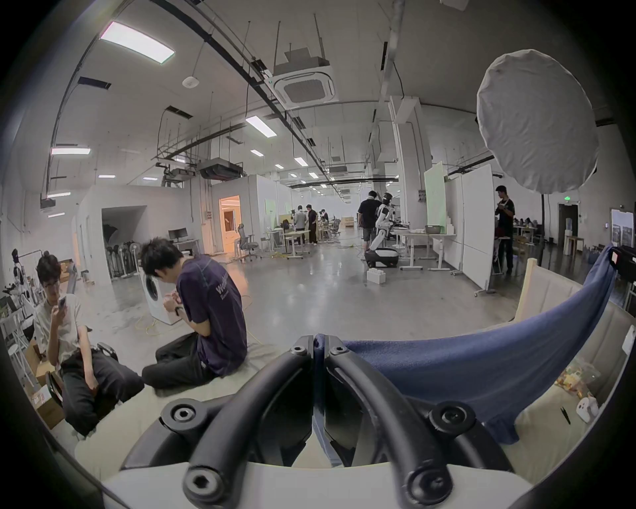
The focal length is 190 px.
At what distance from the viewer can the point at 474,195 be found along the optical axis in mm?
2098

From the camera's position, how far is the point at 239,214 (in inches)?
257.15

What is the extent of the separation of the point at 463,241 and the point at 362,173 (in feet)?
16.60

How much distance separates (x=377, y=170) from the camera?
635.3 cm

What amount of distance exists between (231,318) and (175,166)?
732.2 centimetres

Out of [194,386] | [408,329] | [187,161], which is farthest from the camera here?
[187,161]

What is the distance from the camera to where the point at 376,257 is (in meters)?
3.64

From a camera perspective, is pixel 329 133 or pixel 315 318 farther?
pixel 329 133

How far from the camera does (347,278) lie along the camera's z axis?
3.30m

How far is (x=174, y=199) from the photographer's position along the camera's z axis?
5517 millimetres

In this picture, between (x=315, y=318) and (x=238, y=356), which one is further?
(x=315, y=318)

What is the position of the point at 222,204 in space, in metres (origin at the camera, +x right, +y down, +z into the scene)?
(-3.711, -1.962, 6.566)

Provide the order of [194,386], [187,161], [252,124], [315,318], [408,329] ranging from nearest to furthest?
1. [194,386]
2. [408,329]
3. [315,318]
4. [252,124]
5. [187,161]

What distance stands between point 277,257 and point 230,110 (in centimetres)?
456.1

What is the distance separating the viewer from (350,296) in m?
2.58

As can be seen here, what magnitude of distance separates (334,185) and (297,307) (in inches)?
214.89

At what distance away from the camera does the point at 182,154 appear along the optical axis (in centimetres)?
489.8

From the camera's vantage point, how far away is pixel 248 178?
620.0 cm

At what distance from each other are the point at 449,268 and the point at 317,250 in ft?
12.69

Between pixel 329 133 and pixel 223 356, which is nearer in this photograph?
pixel 223 356

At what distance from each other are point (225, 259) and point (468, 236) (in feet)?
20.35

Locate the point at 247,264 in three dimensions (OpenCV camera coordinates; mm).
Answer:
(-1959, 253, 4986)

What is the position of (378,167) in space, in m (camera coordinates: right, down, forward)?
(2.246, -3.264, 6.321)
